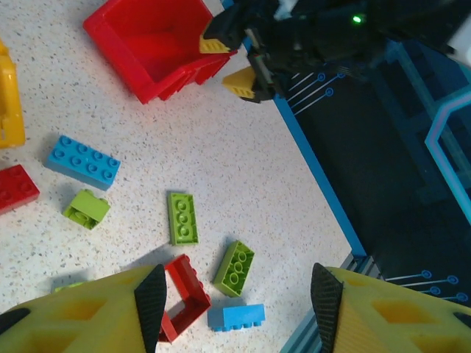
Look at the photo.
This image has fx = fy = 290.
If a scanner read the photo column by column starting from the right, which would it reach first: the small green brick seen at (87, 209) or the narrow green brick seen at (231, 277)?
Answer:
the narrow green brick
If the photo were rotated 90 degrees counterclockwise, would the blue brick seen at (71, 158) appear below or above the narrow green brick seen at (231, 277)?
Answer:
below
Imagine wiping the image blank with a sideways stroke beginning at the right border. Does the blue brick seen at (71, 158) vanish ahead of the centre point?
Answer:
no
